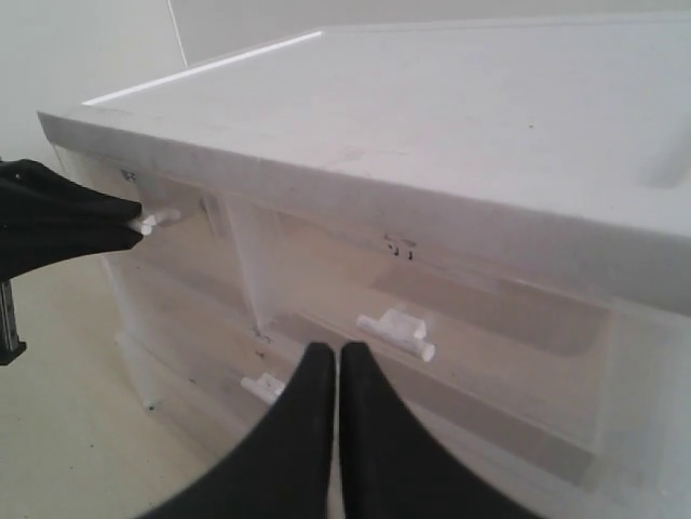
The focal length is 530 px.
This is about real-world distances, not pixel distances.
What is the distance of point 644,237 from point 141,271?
27.2 centimetres

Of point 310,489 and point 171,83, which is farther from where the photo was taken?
point 171,83

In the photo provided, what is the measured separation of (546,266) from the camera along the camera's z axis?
5.01 inches

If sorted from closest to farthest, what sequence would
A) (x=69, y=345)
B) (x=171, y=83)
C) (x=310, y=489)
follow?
(x=310, y=489)
(x=171, y=83)
(x=69, y=345)

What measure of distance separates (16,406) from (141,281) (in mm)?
201

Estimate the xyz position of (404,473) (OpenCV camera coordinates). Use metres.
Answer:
(0.008, 0.030, 0.069)

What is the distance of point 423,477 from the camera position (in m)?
0.068

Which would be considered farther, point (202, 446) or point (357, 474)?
point (202, 446)

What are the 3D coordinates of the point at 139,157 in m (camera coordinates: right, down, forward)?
(-0.088, -0.035, 0.232)

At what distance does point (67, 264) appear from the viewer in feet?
2.091

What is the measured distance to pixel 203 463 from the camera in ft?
1.134

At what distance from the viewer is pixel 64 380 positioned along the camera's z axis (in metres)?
0.443

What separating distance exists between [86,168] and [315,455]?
10.65 inches

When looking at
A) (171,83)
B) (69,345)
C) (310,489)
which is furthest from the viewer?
(69,345)

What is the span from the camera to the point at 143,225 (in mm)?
267

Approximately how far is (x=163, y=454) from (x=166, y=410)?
0.039 metres

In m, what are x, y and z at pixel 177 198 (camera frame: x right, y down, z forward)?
(-0.078, -0.018, 0.250)

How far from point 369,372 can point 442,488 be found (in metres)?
0.036

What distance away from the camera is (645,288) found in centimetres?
11.5

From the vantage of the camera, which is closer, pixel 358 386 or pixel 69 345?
pixel 358 386

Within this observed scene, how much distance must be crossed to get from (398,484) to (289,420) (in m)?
0.023

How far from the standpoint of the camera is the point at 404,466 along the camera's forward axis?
2.79 inches

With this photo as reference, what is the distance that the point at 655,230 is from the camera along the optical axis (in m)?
0.109
